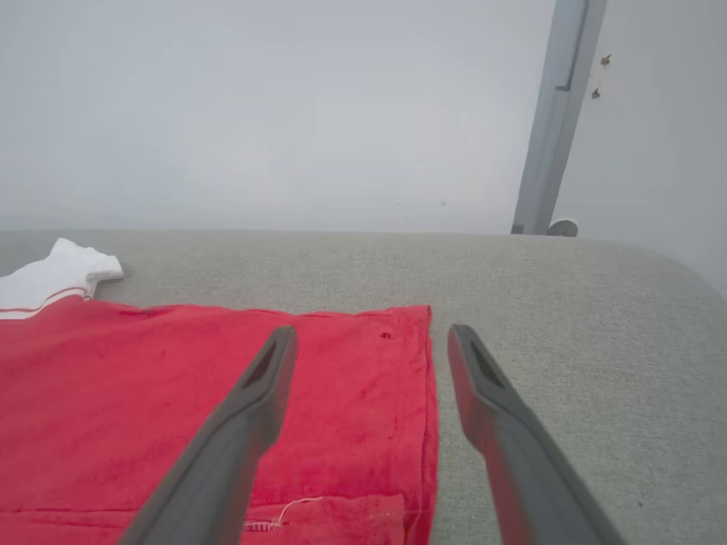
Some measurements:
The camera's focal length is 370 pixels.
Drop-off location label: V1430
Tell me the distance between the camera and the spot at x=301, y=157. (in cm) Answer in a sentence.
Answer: It's about 53.5 centimeters away.
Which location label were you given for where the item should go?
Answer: Location V1430
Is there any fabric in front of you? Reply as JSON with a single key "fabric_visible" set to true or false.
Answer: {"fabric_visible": true}
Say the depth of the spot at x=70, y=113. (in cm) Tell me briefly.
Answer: Approximately 52.9 centimeters.
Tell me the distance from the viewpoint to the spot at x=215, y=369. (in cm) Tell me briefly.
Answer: Depth: 25.7 centimeters.
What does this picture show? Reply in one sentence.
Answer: A red piece of cloth lies spread on a grey surface with a bit of white fabric at the left, pale walls and a grey metal post behind, and two dark gripper fingers reaching in from the bottom.
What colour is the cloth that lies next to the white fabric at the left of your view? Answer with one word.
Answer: Red
